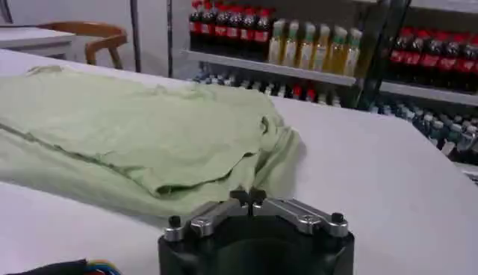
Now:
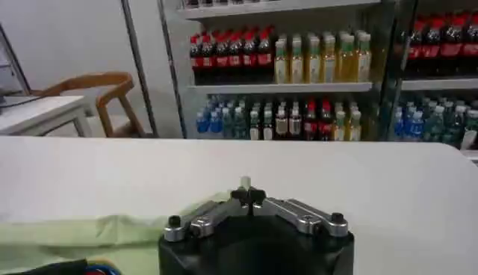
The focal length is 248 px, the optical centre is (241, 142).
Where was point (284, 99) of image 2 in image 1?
[272, 81]
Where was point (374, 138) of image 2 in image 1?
hidden
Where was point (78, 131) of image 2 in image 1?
hidden
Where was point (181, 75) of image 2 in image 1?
[177, 42]
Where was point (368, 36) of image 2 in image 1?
[360, 33]
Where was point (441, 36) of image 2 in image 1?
[423, 47]
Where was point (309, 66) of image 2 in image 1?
[301, 52]
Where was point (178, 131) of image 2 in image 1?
hidden
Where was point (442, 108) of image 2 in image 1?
[413, 114]
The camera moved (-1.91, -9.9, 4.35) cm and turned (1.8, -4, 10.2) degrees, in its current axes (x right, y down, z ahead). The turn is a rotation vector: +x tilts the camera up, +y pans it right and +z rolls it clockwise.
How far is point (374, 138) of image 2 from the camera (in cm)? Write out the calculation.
Same point in image 1: hidden, so can't triangulate
Depth ≈ 113.7 cm
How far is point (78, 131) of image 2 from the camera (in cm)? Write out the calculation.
Same point in image 1: hidden, so can't triangulate
Depth ≈ 108.9 cm
